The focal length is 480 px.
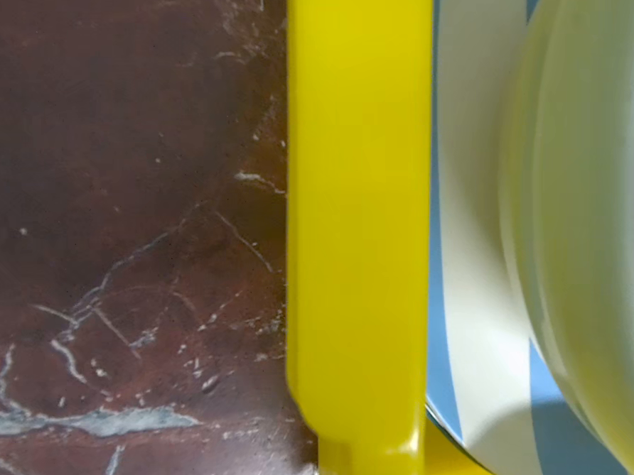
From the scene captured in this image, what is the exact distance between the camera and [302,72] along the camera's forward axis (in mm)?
66

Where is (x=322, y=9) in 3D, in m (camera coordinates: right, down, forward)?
(0.001, -0.028, 0.065)

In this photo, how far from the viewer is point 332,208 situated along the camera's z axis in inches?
2.65

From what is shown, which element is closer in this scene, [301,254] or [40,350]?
[301,254]

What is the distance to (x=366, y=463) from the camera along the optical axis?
0.07 meters

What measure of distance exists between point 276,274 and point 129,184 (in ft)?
0.17

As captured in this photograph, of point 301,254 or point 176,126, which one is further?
point 176,126

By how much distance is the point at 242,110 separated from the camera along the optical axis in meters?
0.16

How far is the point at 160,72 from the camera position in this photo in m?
0.15

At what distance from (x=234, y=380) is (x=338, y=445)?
99mm

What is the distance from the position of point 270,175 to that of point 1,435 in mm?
106

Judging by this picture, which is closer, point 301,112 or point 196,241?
point 301,112

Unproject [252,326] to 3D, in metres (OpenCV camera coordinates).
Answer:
(-0.020, 0.028, 0.165)

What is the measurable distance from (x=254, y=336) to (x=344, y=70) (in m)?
0.12

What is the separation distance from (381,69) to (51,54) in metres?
0.12

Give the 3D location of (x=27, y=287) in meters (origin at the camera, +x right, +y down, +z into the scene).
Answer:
(-0.082, 0.014, 0.152)

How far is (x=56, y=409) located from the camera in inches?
6.10

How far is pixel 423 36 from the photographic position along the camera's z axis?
0.06 metres

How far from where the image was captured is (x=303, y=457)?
17.1 cm

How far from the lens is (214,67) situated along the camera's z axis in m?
0.16

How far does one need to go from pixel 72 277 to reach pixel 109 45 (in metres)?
0.07
